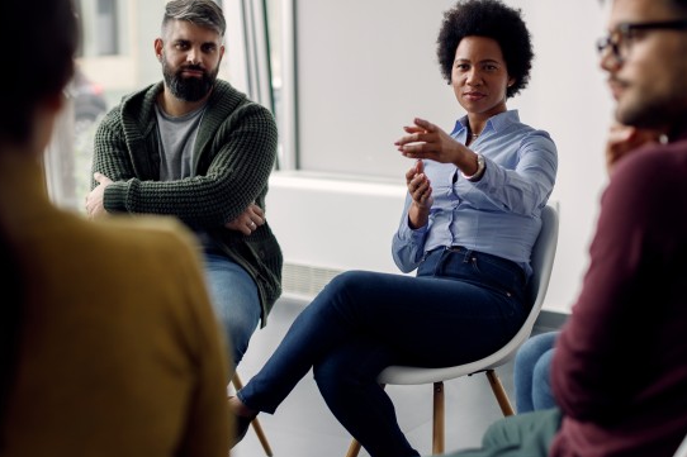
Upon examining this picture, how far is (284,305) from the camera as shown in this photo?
5.47 meters

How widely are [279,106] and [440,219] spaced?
10.5 ft

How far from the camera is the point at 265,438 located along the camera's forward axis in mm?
3284

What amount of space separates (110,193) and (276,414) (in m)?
1.15

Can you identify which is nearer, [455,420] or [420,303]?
[420,303]

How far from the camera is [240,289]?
2.88m

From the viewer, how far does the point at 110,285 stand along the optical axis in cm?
110

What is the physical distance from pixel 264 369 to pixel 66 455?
5.12ft

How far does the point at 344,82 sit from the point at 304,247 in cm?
91

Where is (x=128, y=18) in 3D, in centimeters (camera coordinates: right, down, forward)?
(-120, -117, 597)

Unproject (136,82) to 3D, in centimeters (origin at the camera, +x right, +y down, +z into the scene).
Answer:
(-118, -83, 610)

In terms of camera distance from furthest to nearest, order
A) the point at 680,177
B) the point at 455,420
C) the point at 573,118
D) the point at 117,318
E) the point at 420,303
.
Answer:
the point at 573,118
the point at 455,420
the point at 420,303
the point at 680,177
the point at 117,318

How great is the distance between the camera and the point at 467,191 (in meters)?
2.84

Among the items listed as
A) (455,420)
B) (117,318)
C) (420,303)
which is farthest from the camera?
(455,420)

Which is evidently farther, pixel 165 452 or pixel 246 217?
pixel 246 217

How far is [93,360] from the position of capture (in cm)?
109

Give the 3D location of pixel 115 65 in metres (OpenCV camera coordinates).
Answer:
(-1.27, -0.91, 5.97)

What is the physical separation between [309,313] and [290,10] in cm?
344

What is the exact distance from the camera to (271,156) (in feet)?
10.1

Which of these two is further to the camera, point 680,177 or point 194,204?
point 194,204

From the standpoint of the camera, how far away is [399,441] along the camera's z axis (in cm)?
261

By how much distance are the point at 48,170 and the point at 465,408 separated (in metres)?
2.87

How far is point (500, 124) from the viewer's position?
2.99 m
